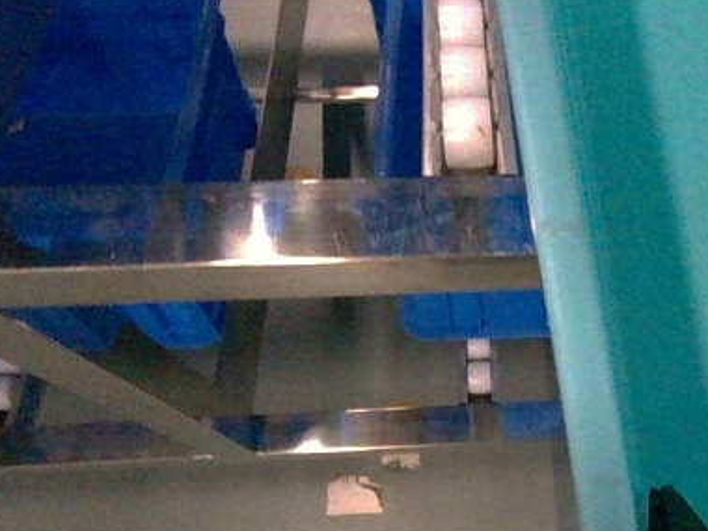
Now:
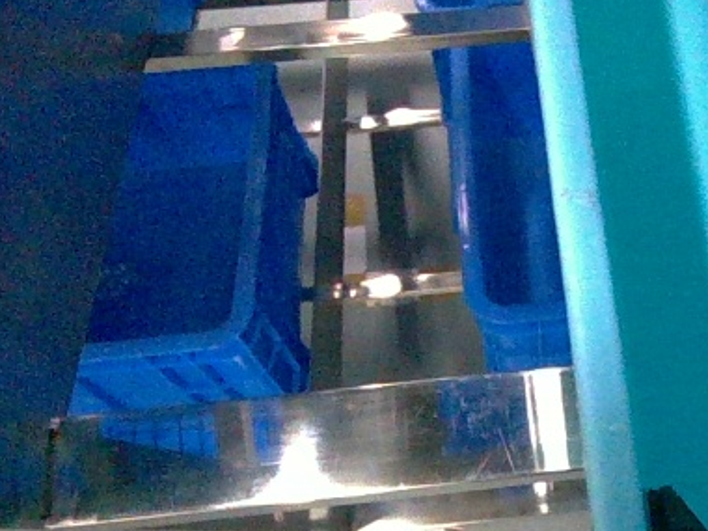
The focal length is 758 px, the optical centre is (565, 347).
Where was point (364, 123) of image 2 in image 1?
[315, 94]
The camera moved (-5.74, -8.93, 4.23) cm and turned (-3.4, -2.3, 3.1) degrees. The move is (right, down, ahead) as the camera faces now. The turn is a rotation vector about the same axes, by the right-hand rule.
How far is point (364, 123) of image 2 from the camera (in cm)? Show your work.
Match in image 1: (315, 94)
Lens distortion: small
Without the rotation = (315, 94) rotated by (3.4, 2.3, -3.1) degrees = (329, 60)
Parallax in y = 60 − 123 = -63 px
Pixels from centre = 60 − 347 = -287 px
Depth = (focal length × move down − pixels from centre × move ahead) / parallax = (758 × (-8.93) − (-287) × 4.23) / (-63) = (-6768.94 − (-1214.01)) / (-63) = -5554.93 / (-63) = 88.2 cm
